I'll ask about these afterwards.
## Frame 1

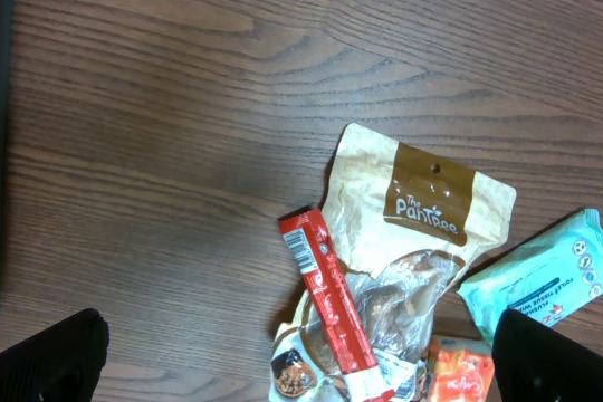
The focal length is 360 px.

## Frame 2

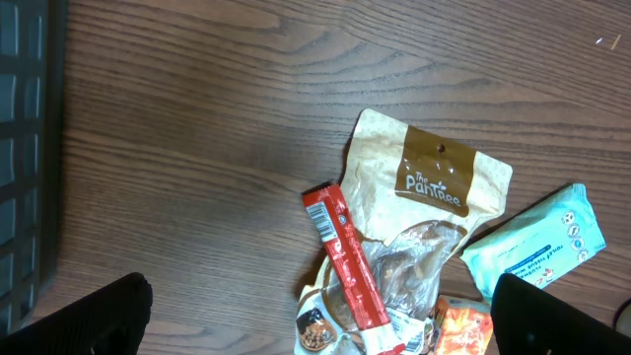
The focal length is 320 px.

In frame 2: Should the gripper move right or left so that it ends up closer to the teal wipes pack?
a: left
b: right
b
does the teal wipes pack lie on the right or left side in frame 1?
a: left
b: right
b
